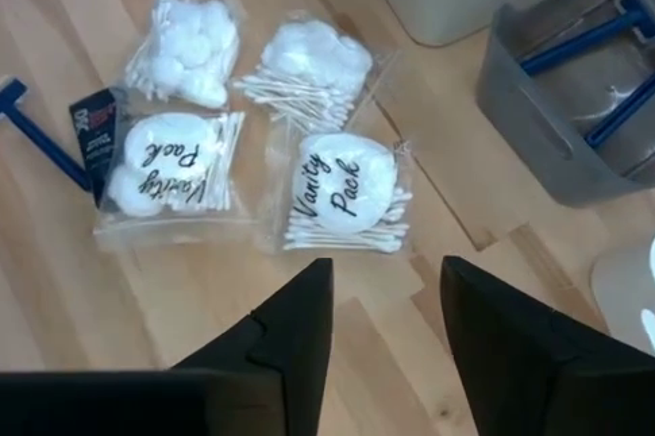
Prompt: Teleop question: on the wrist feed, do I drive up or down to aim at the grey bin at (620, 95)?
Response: Up.

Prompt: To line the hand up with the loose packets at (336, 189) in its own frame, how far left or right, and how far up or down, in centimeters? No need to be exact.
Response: Left: 2 centimetres, then down: 4 centimetres.

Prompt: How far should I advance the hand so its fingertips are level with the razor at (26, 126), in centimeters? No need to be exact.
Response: 23 centimetres.

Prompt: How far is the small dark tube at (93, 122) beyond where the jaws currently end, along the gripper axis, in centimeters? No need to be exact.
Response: 23 centimetres.

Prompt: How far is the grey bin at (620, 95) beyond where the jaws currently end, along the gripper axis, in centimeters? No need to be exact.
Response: 24 centimetres.

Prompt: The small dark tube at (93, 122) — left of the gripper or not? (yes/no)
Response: Yes.

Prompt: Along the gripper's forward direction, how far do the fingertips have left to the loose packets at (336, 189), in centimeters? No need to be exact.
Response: 18 centimetres.

